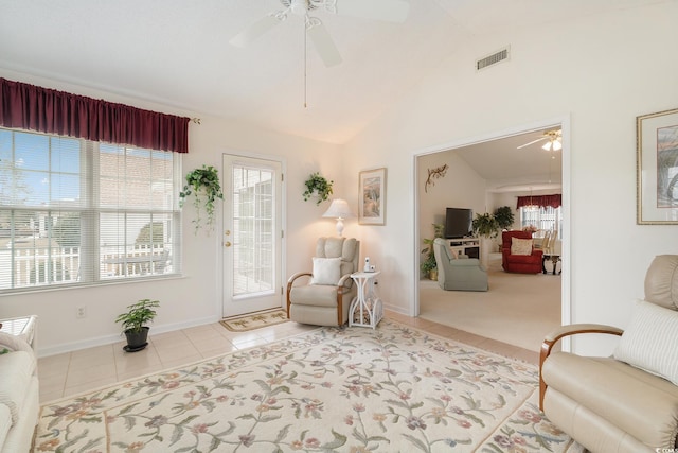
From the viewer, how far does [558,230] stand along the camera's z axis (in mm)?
9438

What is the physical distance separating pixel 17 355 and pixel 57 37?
8.09 ft

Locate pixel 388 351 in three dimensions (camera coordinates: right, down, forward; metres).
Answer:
(0.48, 1.21, 2.96)

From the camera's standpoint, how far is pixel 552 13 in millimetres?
2684

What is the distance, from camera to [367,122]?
466 centimetres

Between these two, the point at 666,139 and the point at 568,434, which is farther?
the point at 666,139

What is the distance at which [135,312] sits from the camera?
3.06 metres

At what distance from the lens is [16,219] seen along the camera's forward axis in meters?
2.78

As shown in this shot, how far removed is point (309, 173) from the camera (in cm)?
477

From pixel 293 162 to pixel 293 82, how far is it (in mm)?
1305

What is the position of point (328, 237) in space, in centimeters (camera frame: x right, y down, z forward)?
(-16, 16, 472)

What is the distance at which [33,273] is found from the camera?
2861mm

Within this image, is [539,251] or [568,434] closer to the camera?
[568,434]

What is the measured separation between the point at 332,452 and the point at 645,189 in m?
2.88

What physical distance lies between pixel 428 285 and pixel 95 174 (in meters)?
5.63

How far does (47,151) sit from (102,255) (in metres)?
1.09

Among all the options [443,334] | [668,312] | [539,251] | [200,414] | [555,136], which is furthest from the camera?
[539,251]

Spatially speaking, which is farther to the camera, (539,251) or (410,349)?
(539,251)

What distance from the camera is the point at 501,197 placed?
403 inches

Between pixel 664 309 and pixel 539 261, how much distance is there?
6.59 meters

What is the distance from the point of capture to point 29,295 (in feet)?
9.23

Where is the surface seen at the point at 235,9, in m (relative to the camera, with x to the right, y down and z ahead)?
(-0.85, -1.79, 2.52)

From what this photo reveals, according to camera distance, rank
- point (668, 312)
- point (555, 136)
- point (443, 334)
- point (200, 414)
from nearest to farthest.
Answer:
point (668, 312) → point (200, 414) → point (443, 334) → point (555, 136)
